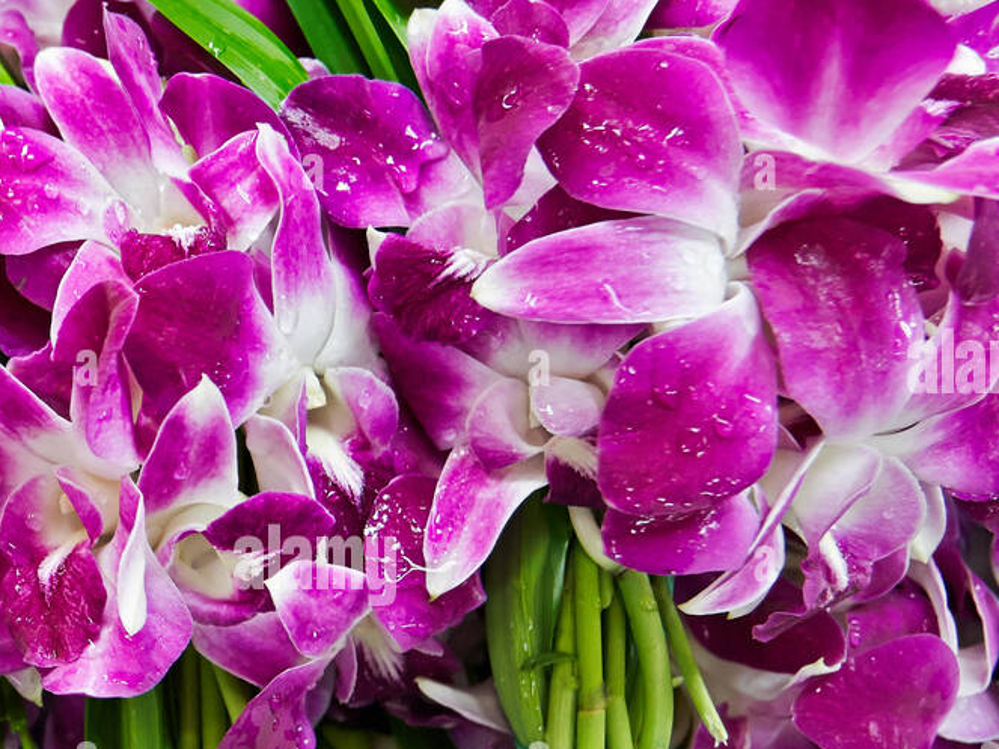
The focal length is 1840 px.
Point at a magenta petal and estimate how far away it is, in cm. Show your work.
Pixel: (611, 275)
Edge pixels: (473, 287), (725, 265)
Apparent span = sqrt((725 - 473)^2 + (287 - 265)^2) = 253 px
Real span: about 3.0 cm
Distance from the camera = focal length * real span / apparent span = 1840 * 3.0 / 253 = 21.8 cm
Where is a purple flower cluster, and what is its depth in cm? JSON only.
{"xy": [171, 345], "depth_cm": 22.2}
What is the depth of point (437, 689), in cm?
25.0
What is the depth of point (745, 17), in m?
0.218
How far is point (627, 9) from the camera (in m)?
0.223
